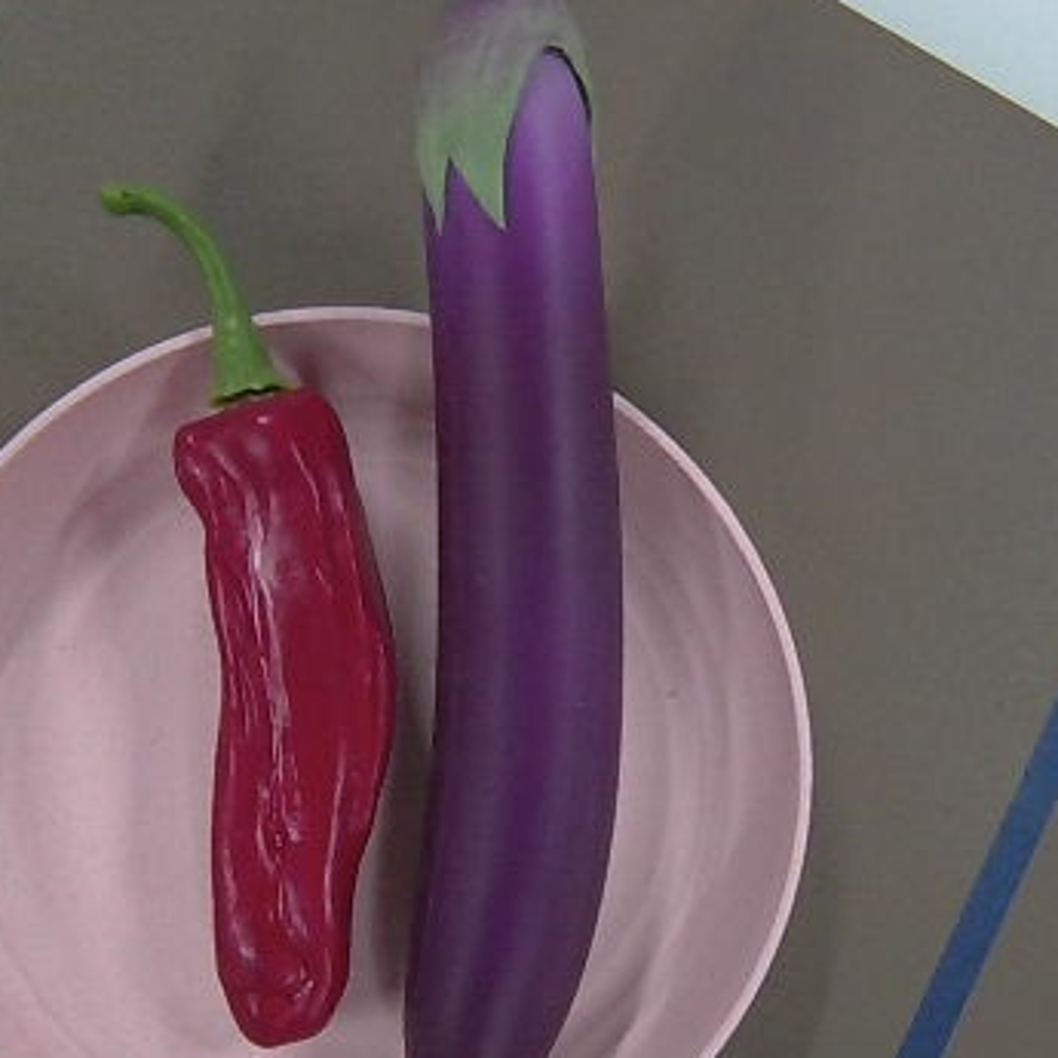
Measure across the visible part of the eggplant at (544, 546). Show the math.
True span ≈ 3.6 cm
Edges: (440, 545), (621, 547)
Span in pixels = √((621 − 440)² + (547 − 545)²) = 181 px
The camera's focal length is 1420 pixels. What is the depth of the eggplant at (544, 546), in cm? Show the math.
Distance from the camera = focal length × true span ÷ span in pixels = 1420 × 3.6 ÷ 181 = 28.2 cm
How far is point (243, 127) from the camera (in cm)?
34.2
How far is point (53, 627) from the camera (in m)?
0.32
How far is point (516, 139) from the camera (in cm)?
26.7
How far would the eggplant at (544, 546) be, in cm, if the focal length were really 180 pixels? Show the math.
Distance from the camera = focal length × true span ÷ span in pixels = 180 × 3.6 ÷ 181 = 3.6 cm
